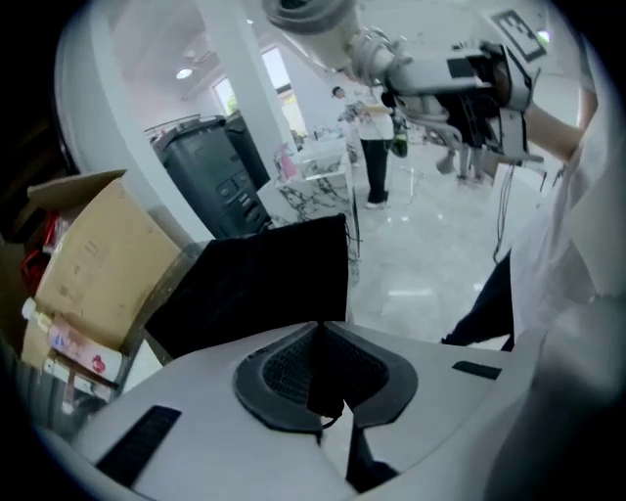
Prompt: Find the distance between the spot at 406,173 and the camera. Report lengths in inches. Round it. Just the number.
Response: 85

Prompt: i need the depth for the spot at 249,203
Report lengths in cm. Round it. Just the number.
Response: 102

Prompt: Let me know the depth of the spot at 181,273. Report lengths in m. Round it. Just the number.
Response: 0.29

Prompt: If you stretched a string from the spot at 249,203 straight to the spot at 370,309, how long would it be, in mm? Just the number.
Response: 1153

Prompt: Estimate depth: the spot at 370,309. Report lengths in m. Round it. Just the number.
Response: 0.95

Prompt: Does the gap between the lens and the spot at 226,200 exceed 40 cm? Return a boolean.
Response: True

